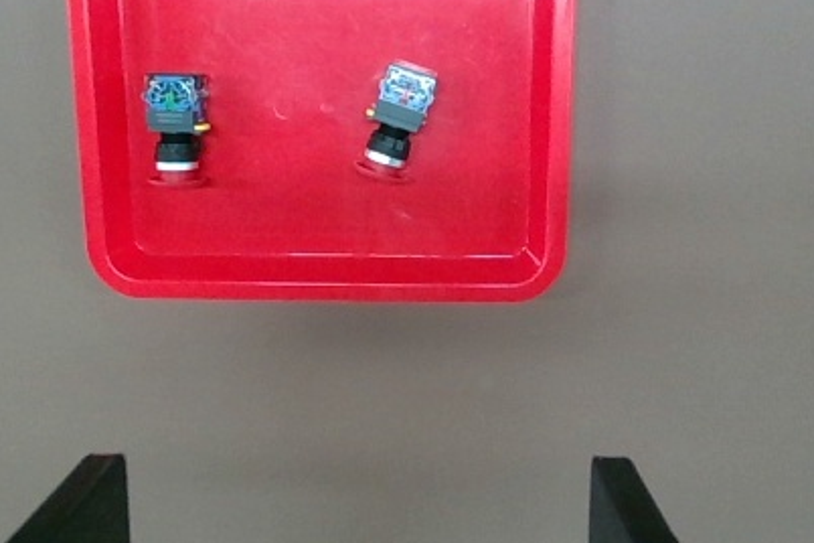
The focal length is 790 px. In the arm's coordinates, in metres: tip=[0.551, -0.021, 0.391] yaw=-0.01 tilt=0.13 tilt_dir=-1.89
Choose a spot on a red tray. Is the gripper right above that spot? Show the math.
Red tray: at (290, 5)
Going straight down, the gripper lands at: (418, 145)
Gap right in the image ≈ -0.085 m
Gap up in the image ≈ 0.098 m
Image right, in the arm's axes = (cos(yaw), sin(yaw)) = (cos(-0.01), sin(-0.01)) = (1.000, -0.010)
Image up, in the arm's axes = (-sin(yaw), cos(yaw)) = (0.010, 1.000)
Move = gap right · image right + gap up · image up = -0.085 · (1.000, -0.010) + 0.098 · (0.010, 1.000) = (-0.084, 0.099) m
Target = tip + move = (0.551, -0.021) + (-0.084, 0.099) = (0.467, 0.078) m
Distance to move = √((-0.084)² + 0.099²) = 0.130 m
Lined up (within 0.02 m)? 0.130 ≥ 0.02, so no
